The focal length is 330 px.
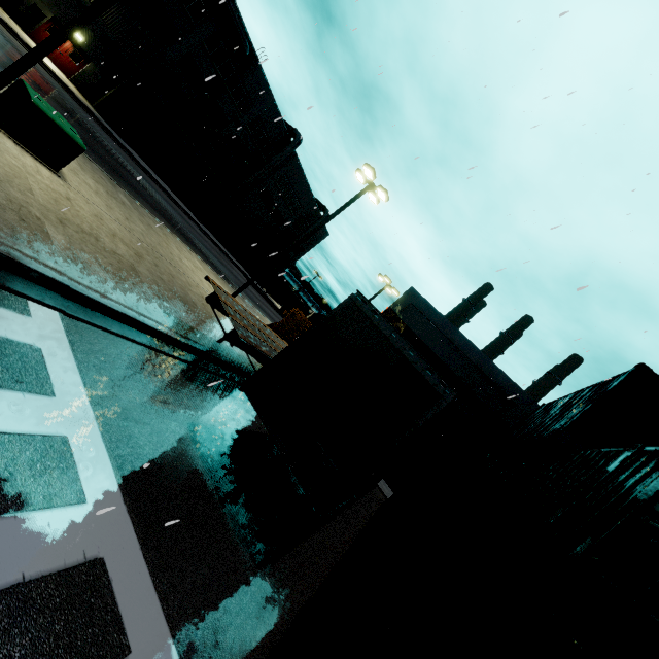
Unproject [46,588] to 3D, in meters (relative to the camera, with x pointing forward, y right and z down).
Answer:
(2.64, -2.26, 2.07)

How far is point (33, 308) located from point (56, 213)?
11.3 feet

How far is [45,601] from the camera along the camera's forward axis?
2.57 metres

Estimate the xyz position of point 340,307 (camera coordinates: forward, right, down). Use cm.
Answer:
(623, 20, -42)

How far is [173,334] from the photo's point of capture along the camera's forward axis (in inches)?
309

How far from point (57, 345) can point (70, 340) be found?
0.33m

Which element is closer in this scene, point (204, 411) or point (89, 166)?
point (204, 411)

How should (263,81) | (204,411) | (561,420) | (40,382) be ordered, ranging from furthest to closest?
(263,81), (561,420), (204,411), (40,382)

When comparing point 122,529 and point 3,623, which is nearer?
point 3,623

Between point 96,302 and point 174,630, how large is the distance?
16.7ft

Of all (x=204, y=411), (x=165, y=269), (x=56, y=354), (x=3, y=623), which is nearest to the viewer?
(x=3, y=623)

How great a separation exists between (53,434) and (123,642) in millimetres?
2150

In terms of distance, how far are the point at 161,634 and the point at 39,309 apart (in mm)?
4513

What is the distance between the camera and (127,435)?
463cm

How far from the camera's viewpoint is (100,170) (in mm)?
13312

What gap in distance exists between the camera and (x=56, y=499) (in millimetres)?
3174

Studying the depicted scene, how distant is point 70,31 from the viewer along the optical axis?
293 inches

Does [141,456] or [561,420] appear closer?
[141,456]

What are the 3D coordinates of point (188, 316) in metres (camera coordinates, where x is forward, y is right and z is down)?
(9.93, -4.24, -0.39)

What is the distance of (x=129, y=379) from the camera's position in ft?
18.4

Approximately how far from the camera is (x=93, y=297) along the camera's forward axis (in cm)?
584

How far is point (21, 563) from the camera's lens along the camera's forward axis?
2.61 metres

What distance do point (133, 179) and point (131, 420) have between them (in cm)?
2129
